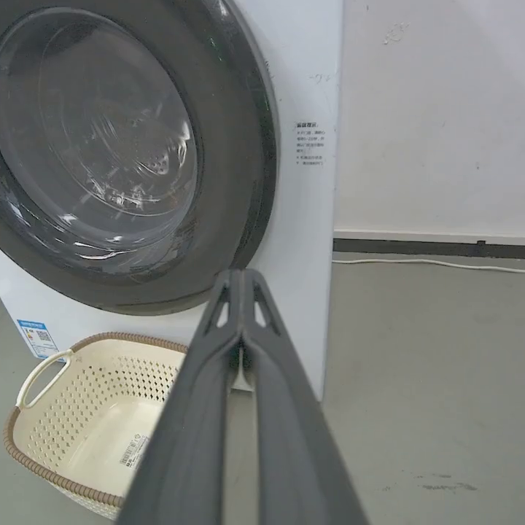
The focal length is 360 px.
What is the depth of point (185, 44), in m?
0.339
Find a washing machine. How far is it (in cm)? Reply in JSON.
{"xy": [126, 119], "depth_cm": 46.2}
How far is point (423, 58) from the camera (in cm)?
75.5
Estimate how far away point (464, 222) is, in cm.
91.8
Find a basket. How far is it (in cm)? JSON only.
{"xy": [77, 432], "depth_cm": 62.0}
